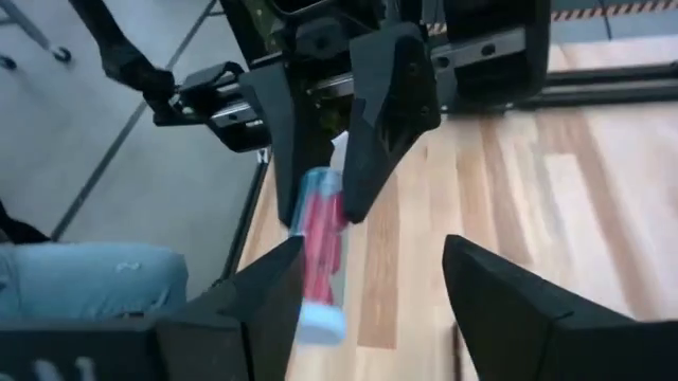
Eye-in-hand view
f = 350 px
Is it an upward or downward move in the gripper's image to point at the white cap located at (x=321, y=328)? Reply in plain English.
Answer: Aiming the end effector at the white cap located at (x=321, y=328) requires, in the camera image, a move down.
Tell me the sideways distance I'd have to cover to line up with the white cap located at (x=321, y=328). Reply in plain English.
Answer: The sideways correction needed to align the end effector with the white cap located at (x=321, y=328) is 1.7 cm left.
